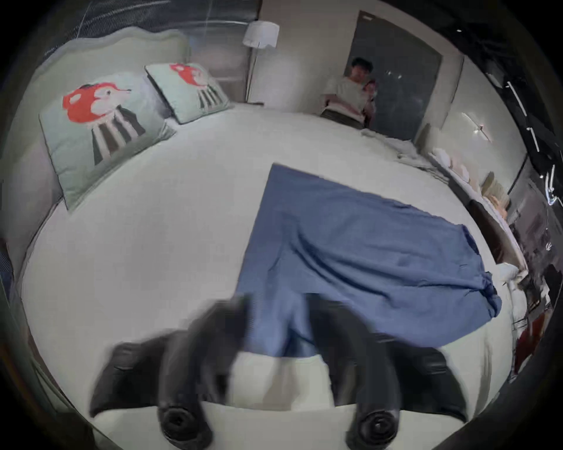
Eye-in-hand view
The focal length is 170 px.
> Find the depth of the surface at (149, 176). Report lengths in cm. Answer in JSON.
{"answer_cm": 27.2}
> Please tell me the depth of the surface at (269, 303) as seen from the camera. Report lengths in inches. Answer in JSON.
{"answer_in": 6.2}
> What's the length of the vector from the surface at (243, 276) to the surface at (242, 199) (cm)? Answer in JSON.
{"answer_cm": 13.3}
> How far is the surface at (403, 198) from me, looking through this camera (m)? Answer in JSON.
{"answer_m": 0.372}
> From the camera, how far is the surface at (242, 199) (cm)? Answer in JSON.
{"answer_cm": 26.2}
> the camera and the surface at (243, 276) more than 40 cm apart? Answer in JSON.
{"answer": false}
